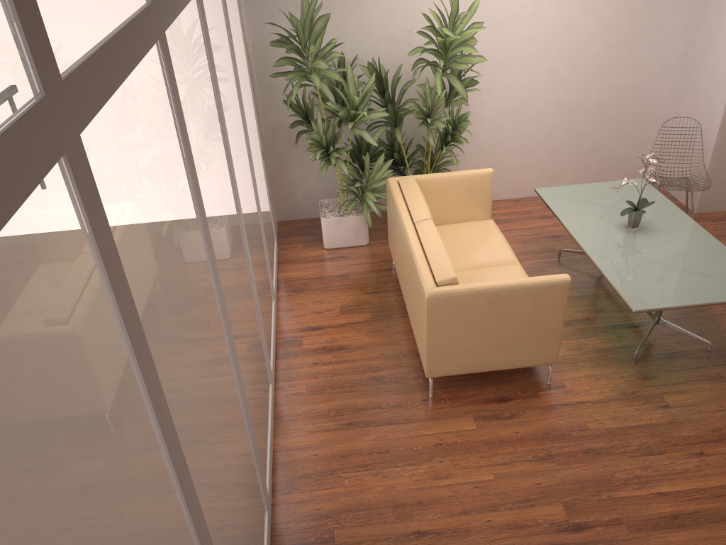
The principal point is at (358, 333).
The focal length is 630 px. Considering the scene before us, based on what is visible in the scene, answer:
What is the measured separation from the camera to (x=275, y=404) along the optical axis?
4110mm

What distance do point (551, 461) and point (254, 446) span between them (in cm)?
170

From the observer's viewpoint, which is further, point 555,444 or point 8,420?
point 555,444

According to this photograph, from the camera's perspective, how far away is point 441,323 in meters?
3.72

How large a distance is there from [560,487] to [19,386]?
309cm

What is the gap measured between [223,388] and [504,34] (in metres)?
4.57

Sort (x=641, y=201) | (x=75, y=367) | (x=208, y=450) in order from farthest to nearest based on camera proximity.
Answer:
1. (x=641, y=201)
2. (x=208, y=450)
3. (x=75, y=367)

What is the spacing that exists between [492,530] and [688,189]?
3.68 m

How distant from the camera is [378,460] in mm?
3653

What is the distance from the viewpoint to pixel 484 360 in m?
3.92

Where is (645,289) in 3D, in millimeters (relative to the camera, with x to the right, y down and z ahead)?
(1798, -272, 3919)

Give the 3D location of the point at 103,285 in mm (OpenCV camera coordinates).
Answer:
(-507, -95, 1246)

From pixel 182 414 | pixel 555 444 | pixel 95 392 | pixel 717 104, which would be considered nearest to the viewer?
pixel 95 392

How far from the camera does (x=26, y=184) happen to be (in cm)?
95

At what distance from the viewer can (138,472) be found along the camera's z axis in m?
1.34

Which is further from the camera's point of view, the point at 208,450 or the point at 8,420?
the point at 208,450

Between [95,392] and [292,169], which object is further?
[292,169]

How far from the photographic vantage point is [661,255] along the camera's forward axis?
4.24 metres

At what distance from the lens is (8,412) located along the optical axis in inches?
33.1

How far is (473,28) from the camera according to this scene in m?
4.73

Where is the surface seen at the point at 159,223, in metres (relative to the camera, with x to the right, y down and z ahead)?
(-0.55, -0.30, 1.72)

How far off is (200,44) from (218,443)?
5.65ft

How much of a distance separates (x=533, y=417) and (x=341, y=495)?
4.25 ft
